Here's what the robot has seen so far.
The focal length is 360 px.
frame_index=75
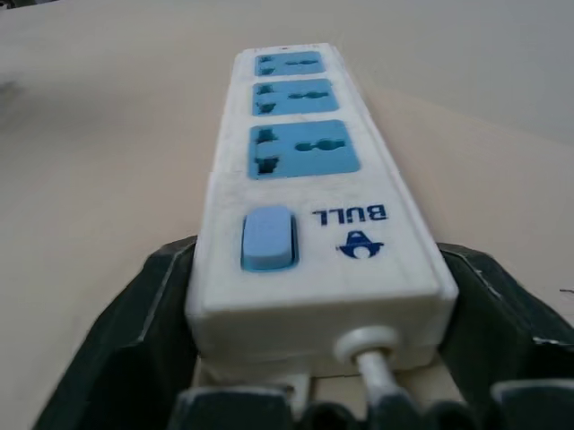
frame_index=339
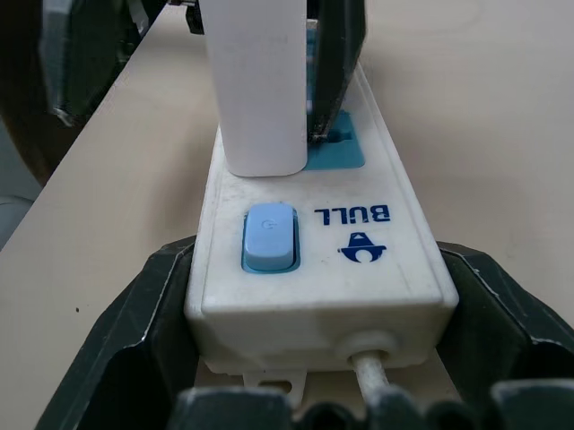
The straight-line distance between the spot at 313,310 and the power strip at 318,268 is 0.01 m.
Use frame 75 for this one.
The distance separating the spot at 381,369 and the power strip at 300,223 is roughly 0.04 m.
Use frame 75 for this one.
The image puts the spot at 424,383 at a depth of 0.09 m.
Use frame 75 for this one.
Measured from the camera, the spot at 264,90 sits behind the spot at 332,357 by 0.07 m.
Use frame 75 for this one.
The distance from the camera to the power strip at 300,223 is 0.08 m.
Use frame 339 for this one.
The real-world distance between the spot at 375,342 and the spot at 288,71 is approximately 0.06 m.
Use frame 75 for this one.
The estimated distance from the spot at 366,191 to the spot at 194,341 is 0.05 m.
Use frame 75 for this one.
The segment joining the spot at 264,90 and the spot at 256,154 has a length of 0.05 m.
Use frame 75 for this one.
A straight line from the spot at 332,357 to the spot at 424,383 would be 0.03 m long.
